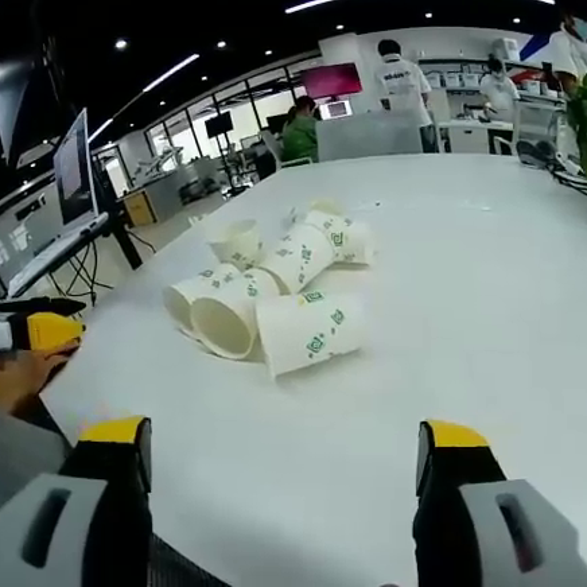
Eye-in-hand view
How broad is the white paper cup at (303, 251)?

roughly 6.0 centimetres

